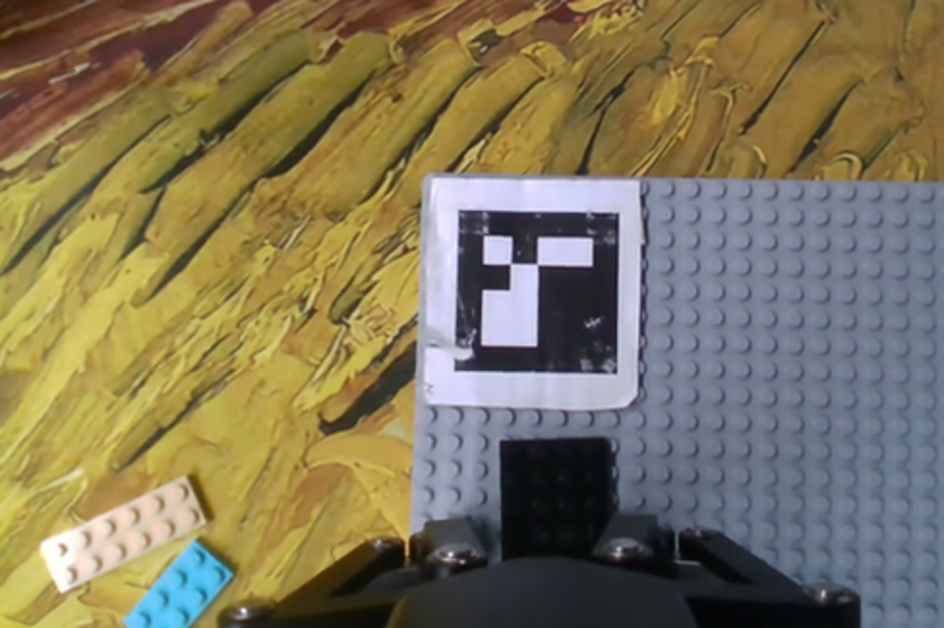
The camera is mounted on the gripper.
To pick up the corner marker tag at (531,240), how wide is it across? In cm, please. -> 6.7
